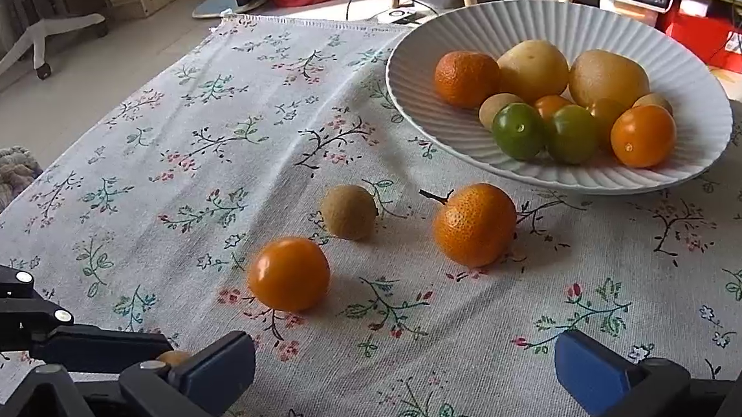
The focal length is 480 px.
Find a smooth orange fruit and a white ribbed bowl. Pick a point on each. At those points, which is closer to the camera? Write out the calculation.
Smooth orange fruit: pixel (288, 275), depth ≈ 19.4 cm
White ribbed bowl: pixel (490, 27), depth ≈ 32.3 cm
Comparison: 19.4 < 32.3
Closer: smooth orange fruit
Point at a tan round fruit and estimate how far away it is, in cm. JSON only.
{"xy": [532, 68], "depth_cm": 25.6}
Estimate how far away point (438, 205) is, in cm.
24.7
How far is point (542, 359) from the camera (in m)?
0.181
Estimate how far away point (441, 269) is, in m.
0.220
